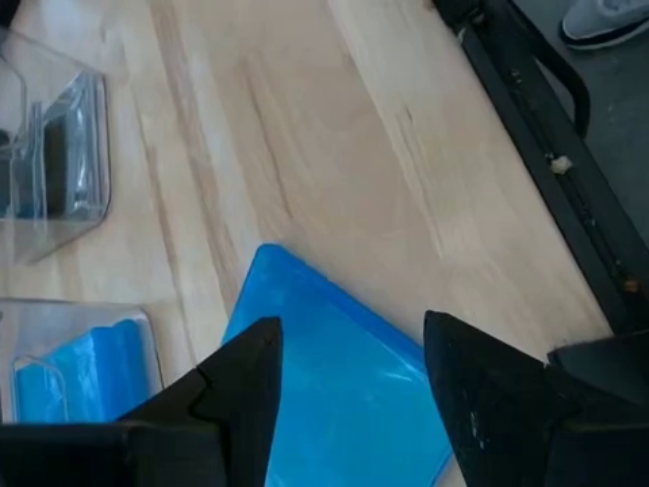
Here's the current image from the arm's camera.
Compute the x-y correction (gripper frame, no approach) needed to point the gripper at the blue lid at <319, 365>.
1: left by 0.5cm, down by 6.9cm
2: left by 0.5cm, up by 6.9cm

1

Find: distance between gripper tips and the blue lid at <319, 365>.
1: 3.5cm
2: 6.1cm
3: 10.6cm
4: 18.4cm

3

